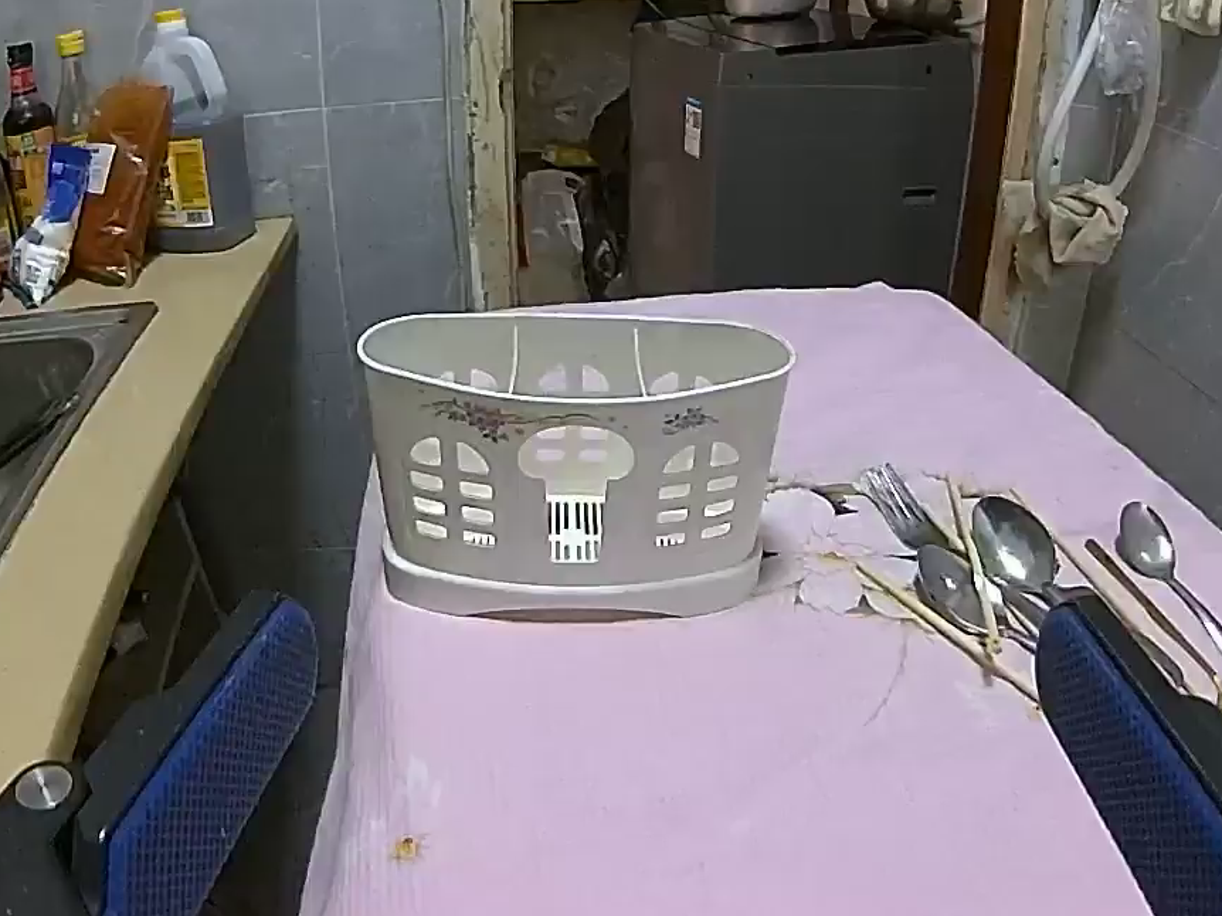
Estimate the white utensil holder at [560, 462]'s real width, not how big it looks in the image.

It measures about 17.5 centimeters.

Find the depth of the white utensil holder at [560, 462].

Close to 35.5 centimeters.

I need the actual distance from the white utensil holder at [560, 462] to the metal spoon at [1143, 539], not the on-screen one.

approx 31.3 centimeters

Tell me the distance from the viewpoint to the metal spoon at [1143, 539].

It's roughly 41.9 centimeters from the lens.

